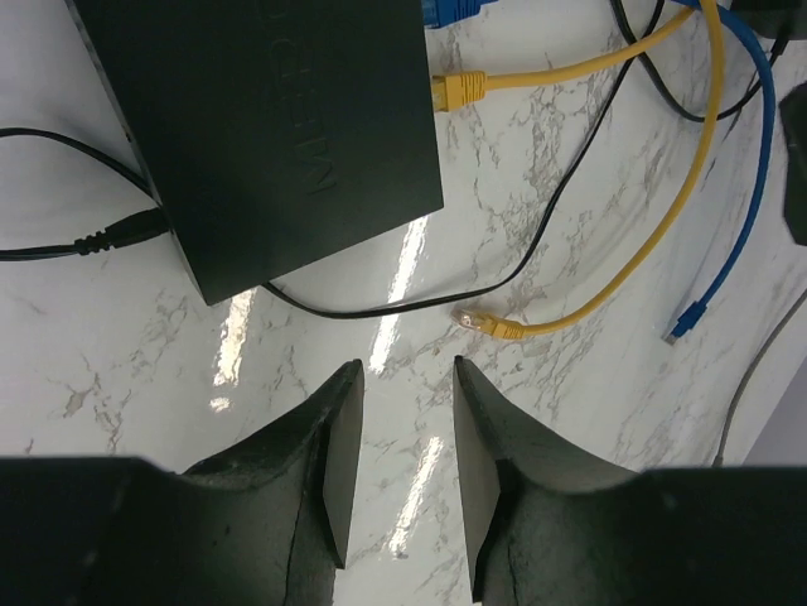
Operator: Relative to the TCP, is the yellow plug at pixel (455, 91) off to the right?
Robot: Yes
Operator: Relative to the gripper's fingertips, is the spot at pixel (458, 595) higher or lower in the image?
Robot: Lower
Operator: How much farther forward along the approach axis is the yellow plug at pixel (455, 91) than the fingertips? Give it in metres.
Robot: 0.107 m
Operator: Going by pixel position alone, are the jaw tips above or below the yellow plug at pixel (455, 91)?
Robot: Below
